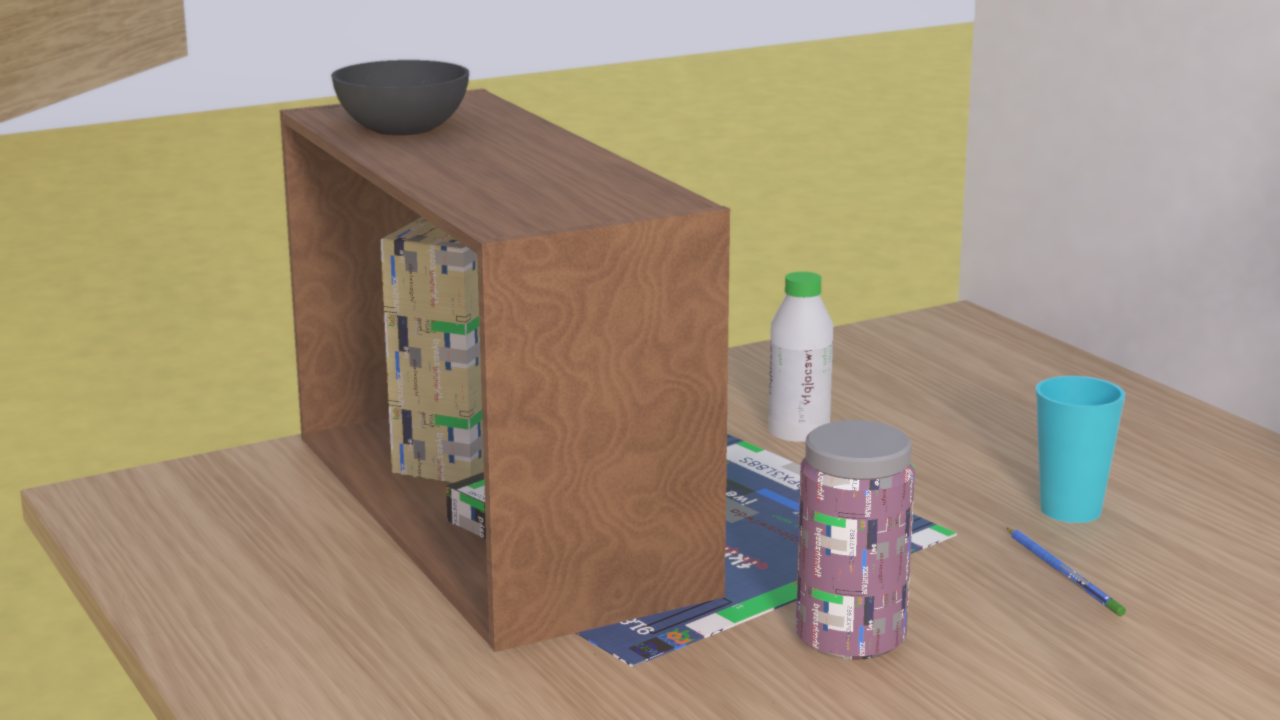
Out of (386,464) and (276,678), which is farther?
(386,464)

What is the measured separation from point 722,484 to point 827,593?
0.114 m

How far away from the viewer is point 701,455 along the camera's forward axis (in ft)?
4.282

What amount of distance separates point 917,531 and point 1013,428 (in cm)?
23.4

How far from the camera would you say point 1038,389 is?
1461 mm

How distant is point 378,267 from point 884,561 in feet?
1.803

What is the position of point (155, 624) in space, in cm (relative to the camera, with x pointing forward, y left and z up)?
(131.9, 32.7, -17.8)

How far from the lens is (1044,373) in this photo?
5.809 ft

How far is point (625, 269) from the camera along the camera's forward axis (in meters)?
1.234

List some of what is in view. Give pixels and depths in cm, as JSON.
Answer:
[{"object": "bowl", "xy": [401, 102], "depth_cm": 141.2}, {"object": "box", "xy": [432, 353], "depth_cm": 148.4}]

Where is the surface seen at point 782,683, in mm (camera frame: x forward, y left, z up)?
(1242, -91, -206)

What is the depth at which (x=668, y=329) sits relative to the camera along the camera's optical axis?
49.71 inches

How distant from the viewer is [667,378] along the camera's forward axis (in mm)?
1274

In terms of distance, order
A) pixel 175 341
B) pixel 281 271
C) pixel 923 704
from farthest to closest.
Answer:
1. pixel 281 271
2. pixel 175 341
3. pixel 923 704

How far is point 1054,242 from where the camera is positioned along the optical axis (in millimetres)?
1838

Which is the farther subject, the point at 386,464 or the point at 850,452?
the point at 386,464

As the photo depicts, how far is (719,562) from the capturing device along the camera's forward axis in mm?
1340
